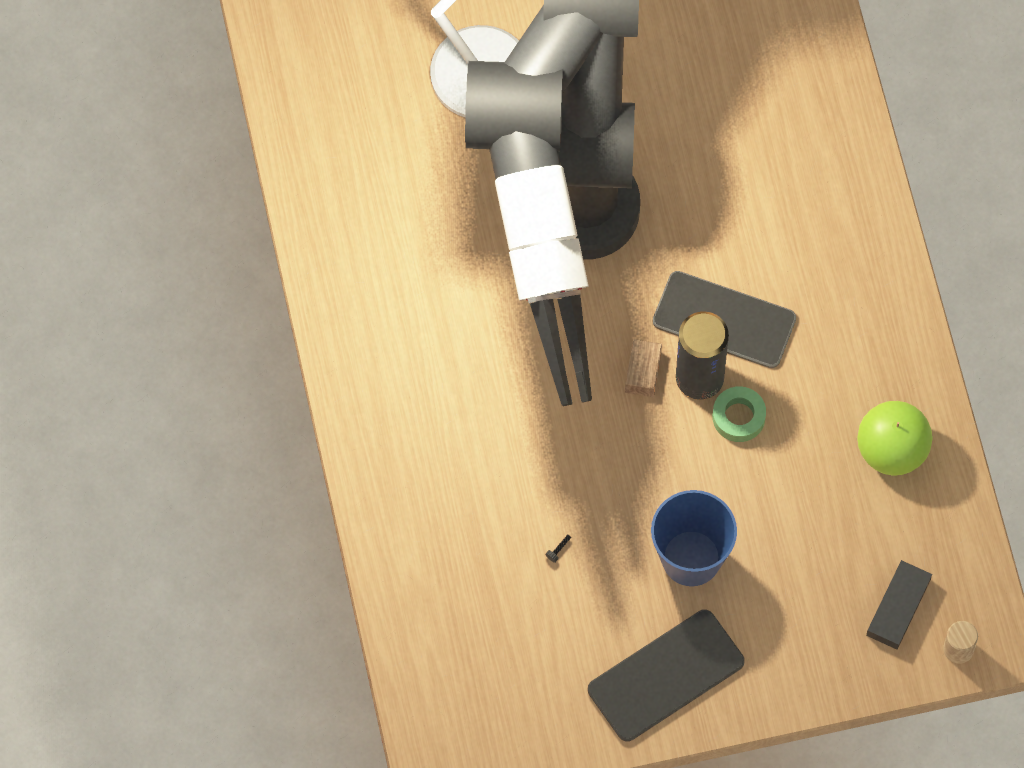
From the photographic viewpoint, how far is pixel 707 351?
14.772 feet

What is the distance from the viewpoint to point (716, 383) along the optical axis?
180.76 inches

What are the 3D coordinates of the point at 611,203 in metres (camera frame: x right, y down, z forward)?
(0.109, -0.197, 4.631)

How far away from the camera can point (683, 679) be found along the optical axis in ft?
14.779

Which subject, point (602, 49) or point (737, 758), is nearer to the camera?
point (602, 49)

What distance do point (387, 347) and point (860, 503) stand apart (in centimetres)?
54.4

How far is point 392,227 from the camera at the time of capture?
185.13 inches

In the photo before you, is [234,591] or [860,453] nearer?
[860,453]

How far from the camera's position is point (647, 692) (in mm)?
4500

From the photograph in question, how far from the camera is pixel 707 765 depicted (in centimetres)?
546.0

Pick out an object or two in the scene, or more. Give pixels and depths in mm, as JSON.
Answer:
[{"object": "block", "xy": [643, 368], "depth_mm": 4611}]

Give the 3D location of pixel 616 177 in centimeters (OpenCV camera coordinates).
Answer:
(11.1, -21.9, 451.0)

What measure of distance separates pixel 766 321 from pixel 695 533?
0.843 ft

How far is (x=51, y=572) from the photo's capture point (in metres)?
5.561

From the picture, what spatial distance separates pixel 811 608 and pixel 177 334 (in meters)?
1.407

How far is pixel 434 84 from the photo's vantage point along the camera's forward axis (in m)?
4.748

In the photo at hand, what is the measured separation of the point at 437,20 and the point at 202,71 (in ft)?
4.367
